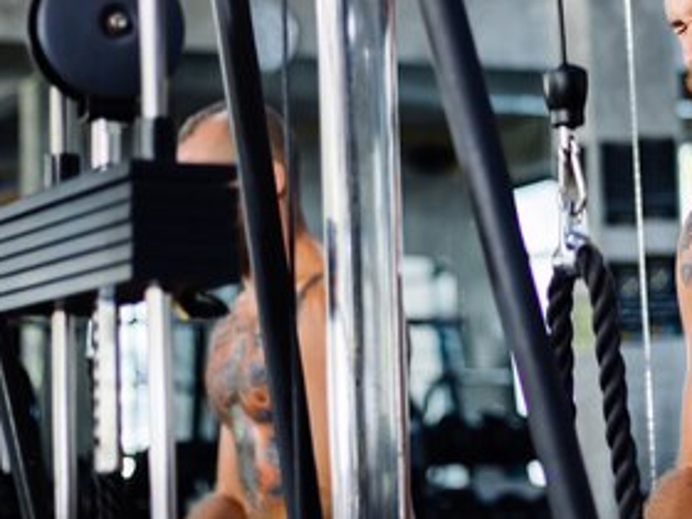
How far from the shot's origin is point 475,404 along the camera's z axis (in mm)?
13114

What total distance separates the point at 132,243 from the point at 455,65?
0.72ft

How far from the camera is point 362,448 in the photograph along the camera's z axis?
146cm

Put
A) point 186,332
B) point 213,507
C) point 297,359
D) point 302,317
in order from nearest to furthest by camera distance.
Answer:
1. point 297,359
2. point 302,317
3. point 213,507
4. point 186,332

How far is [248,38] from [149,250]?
0.33m

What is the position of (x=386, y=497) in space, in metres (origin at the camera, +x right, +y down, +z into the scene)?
(0.03, 0.18, 1.46)

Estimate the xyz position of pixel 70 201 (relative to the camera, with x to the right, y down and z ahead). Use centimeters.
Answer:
(-18, -4, 123)

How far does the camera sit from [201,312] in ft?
7.60

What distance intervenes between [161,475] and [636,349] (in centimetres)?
632

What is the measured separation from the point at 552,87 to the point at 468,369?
11973mm

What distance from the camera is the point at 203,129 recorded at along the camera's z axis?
140 inches

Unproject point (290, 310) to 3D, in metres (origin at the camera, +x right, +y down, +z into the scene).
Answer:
(-0.04, 0.04, 1.39)

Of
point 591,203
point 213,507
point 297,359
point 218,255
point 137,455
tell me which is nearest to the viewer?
point 218,255

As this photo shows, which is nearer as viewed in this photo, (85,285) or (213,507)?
(85,285)

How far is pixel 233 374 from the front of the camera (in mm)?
3718

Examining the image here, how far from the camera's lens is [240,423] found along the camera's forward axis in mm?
3757

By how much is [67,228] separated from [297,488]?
0.30 metres

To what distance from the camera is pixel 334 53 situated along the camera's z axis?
1.44 m

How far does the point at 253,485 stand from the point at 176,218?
2.57 m

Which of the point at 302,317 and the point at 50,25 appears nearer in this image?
the point at 50,25

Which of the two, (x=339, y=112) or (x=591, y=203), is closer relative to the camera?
(x=339, y=112)

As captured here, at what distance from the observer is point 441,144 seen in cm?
1501

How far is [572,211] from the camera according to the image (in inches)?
70.8
